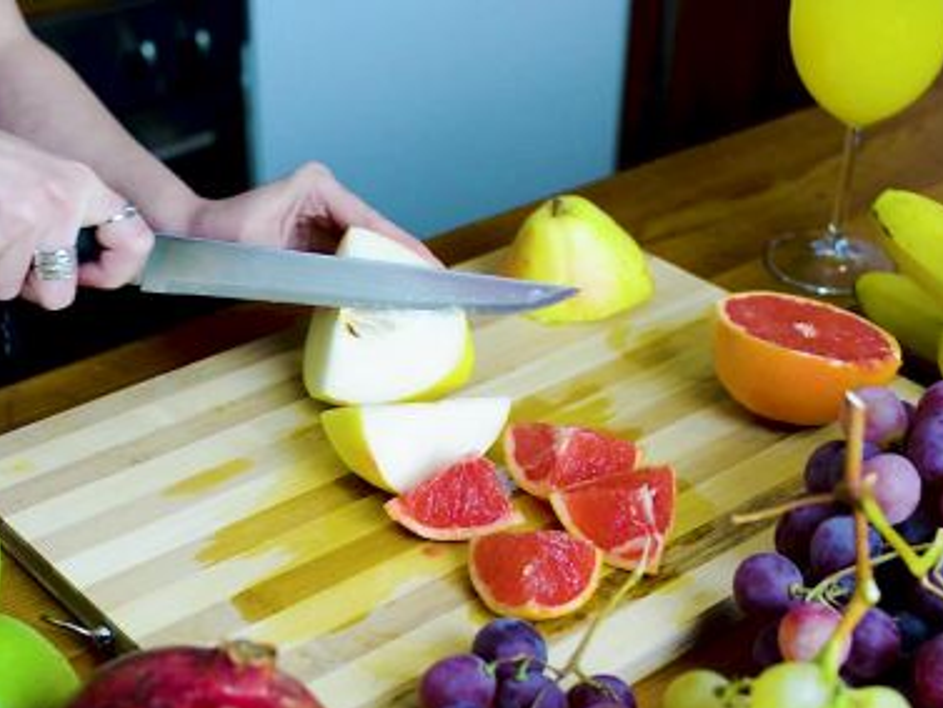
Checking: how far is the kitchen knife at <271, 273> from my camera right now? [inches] about 38.2 in
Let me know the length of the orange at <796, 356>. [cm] about 7.7 cm
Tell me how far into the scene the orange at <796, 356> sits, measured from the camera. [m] about 0.959 m
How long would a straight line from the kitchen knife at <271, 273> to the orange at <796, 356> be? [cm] about 22.1 cm
